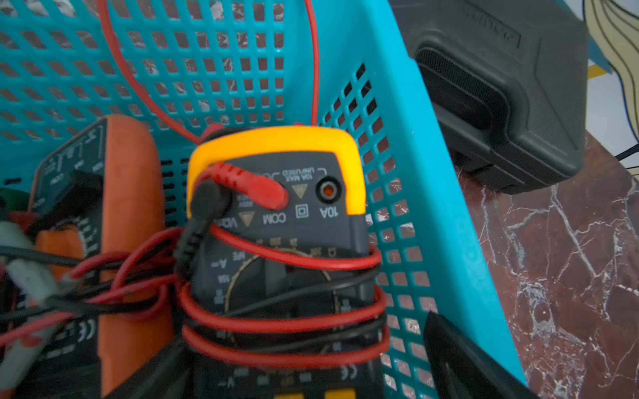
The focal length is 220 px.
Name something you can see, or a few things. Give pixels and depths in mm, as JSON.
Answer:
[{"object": "meter", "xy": [313, 231], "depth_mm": 76}]

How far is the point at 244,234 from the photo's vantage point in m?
0.076

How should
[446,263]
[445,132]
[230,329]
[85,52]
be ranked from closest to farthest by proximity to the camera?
[230,329], [446,263], [85,52], [445,132]

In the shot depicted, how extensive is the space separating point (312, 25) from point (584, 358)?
35.1 cm

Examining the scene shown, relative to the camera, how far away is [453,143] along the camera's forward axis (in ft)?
0.663

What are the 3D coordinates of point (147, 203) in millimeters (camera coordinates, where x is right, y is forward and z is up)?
(-90, 117, -3)

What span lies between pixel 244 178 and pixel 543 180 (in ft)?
0.813

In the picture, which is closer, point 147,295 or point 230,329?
point 230,329

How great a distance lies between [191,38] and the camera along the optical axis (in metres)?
0.120

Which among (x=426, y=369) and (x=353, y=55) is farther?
(x=353, y=55)

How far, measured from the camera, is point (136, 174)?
0.117 m

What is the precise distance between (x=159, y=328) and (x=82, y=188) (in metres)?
0.068

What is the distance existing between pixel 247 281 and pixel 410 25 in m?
0.206

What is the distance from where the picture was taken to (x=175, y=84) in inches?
5.71

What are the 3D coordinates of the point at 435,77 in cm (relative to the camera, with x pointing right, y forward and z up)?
(10.4, 20.1, 10.2)

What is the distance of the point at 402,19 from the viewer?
0.576 feet

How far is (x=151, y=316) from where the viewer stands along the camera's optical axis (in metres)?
0.097

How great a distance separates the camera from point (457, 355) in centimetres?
7.5
